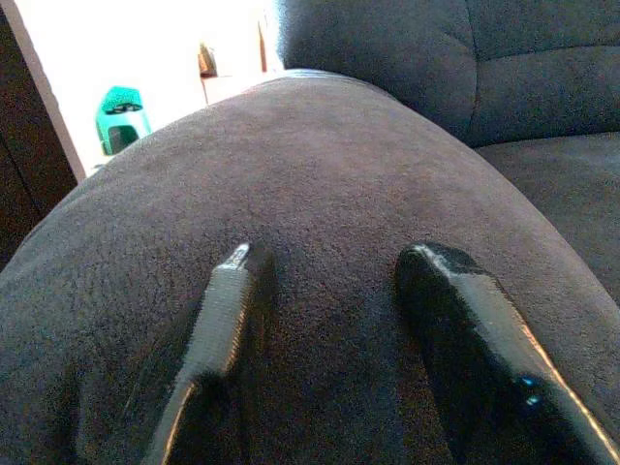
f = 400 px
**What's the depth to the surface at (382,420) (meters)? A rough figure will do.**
Roughly 0.09 meters

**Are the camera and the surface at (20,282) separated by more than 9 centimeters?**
Yes

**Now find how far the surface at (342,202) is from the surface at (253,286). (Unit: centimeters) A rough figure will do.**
Roughly 6 centimeters

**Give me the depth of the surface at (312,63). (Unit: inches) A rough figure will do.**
Roughly 23 inches

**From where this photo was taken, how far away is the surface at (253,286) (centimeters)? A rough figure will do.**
Roughly 8 centimeters

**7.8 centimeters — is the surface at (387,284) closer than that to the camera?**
No

